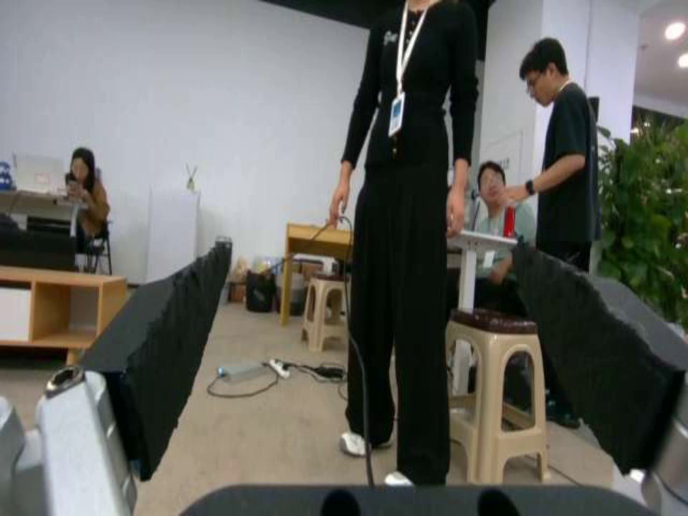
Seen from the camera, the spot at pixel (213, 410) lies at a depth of 159.8 centimetres.
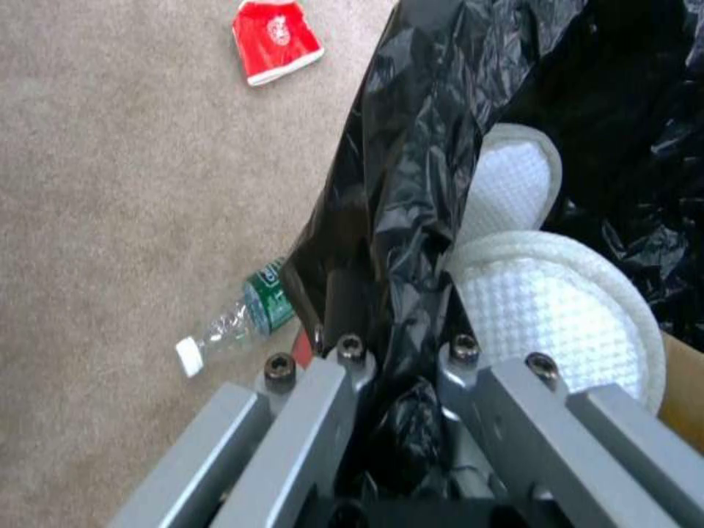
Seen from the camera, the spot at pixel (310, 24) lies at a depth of 67.0 centimetres.
